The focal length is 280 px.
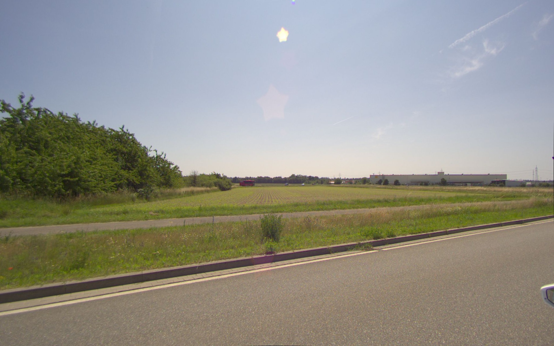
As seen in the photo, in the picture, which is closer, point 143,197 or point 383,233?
point 383,233

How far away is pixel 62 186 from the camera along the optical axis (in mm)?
18501

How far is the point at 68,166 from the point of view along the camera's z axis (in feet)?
61.0

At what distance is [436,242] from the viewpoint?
305 inches

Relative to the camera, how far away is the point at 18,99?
62.6ft

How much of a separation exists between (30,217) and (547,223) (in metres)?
20.9

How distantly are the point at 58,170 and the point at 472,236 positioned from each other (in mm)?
20208

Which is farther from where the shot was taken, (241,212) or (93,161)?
(93,161)

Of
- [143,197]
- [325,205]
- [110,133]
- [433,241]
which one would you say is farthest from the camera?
[110,133]

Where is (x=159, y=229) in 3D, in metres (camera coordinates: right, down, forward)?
(-4.08, 1.79, 9.71)

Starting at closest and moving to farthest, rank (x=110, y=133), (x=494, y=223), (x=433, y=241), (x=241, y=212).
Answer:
(x=433, y=241) < (x=494, y=223) < (x=241, y=212) < (x=110, y=133)

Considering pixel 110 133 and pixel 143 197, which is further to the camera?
pixel 110 133

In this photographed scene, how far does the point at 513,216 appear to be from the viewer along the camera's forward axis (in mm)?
12520

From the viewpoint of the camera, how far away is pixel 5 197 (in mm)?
14921

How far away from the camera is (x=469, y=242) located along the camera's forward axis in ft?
24.8

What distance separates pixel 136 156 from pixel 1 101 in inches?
527

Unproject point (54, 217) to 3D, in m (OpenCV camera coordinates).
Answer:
(-9.56, 1.74, 12.10)

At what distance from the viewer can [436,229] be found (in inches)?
359

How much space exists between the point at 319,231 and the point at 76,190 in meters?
19.5

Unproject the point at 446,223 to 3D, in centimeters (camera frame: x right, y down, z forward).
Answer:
(587, 164, 996)

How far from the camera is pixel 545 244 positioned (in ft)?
23.4

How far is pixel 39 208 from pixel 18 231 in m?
4.29

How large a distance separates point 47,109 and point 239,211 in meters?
24.7
